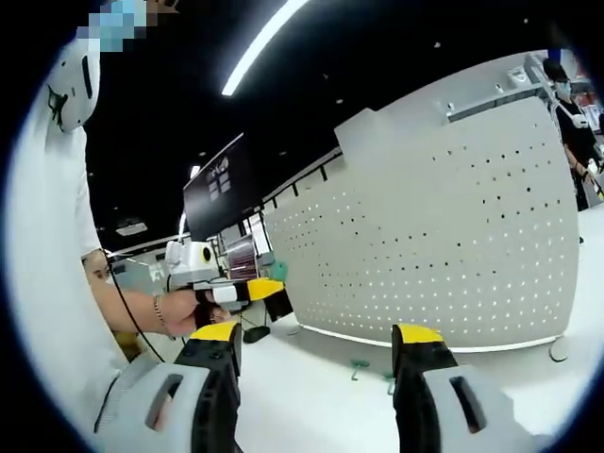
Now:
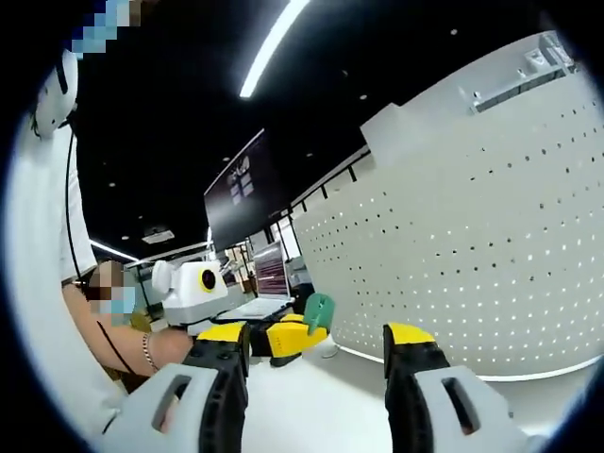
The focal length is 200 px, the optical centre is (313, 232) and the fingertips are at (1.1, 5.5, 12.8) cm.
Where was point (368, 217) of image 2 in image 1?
[338, 215]
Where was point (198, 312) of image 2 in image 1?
[199, 277]
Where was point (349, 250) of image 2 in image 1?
[318, 242]
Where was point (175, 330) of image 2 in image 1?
[183, 290]
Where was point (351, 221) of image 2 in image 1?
[321, 216]
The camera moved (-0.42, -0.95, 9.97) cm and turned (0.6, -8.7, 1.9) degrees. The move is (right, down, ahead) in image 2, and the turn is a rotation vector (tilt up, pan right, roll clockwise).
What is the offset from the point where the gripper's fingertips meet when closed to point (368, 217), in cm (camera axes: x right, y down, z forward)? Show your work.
In image 1: (338, 215)
Lens distortion: small
With the camera's turn undone = (338, 215) rotated by (-0.6, 8.7, -1.9) degrees = (369, 215)
Shift in y = 215 − 217 = -2 px, too small to triangulate
Depth ≈ 31.3 cm
Right of the camera ≈ 8.9 cm
Down from the camera ≈ -2.3 cm
Offset = (right, down, depth) − fingertips = (8.9, -2.3, 31.3) − (1.1, 5.5, 12.8) = (7.8, -7.8, 18.5) cm
Between the fingers? no
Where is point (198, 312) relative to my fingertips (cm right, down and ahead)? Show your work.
In image 1: (199, 277)
Lens distortion: large, but it has little effect on this depth
With the camera's turn undone = (199, 277) rotated by (-0.6, 8.7, -1.9) degrees = (238, 279)
Shift in x = 238 − 198 = 40 px
Pixels from centre = 238 − 313 = -75 px
Depth = (focal length × move right − pixels from centre × move ahead) / shift = (200 × (-0.42) − (-75) × 9.97) / 40 = (-84 − (-747.75)) / 40 = 663.75 / 40 = 16.6 cm
Right of the camera ≈ -11.6 cm
Down from the camera ≈ 8.2 cm
Offset = (right, down, depth) − fingertips = (-11.6, 8.2, 16.6) − (1.1, 5.5, 12.8) = (-12.7, 2.7, 3.8) cm
Between the fingers? no
